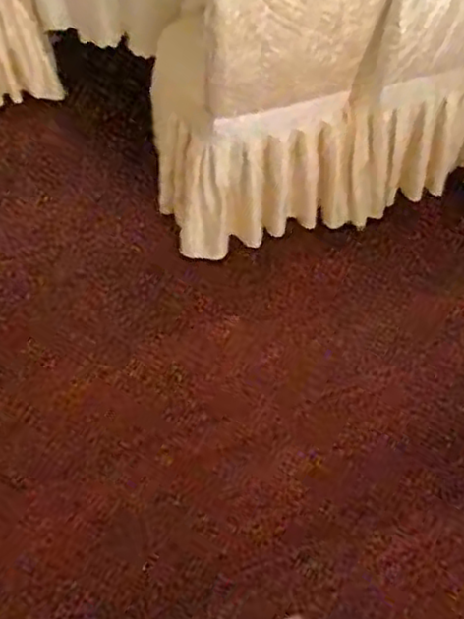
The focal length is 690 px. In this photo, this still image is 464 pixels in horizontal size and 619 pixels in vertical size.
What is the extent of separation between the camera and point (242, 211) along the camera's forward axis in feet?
6.394

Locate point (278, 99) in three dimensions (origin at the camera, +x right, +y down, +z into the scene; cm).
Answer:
(11.6, -52.2, 168.6)

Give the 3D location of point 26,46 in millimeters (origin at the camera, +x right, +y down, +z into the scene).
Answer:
(-685, -877, 2309)

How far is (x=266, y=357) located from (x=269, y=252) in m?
0.337

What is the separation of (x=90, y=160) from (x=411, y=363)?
1.367 metres

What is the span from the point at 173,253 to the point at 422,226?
2.648 ft

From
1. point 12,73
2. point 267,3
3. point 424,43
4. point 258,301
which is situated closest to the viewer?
point 267,3

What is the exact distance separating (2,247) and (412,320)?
5.181 ft

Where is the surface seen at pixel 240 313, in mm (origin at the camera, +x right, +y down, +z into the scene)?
(27, 13, 2138)

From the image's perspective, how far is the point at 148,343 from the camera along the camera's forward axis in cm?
219.2

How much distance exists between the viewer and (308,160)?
1.887 m

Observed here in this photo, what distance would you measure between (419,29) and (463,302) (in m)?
0.958

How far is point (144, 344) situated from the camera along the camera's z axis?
7.250ft

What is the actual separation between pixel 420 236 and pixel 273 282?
0.522m

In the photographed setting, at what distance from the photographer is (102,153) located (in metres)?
2.538

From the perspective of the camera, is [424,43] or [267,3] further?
[424,43]

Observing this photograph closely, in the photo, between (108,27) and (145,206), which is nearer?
(108,27)

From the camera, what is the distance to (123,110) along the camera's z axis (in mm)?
2434

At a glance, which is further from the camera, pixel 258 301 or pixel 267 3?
pixel 258 301

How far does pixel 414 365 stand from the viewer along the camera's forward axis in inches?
87.65

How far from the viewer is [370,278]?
218.4 centimetres

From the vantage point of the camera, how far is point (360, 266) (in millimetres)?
2165

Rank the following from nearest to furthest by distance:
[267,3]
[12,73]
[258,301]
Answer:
1. [267,3]
2. [258,301]
3. [12,73]
